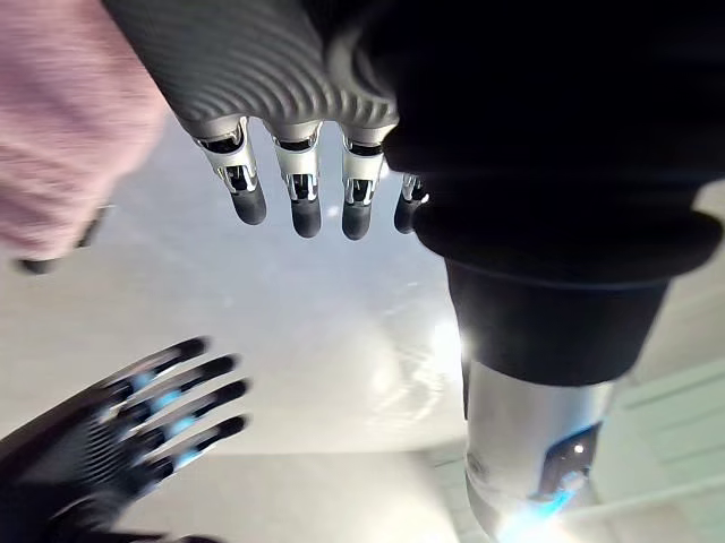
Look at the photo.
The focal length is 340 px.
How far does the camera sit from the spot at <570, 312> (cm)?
roughly 6.4cm
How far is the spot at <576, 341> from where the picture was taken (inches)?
roughly 2.6in
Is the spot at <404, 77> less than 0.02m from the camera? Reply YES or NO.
NO
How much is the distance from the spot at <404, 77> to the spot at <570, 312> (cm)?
roughly 5.1cm
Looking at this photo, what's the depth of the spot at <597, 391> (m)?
roughly 0.075m
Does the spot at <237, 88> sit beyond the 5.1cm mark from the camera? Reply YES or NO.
YES
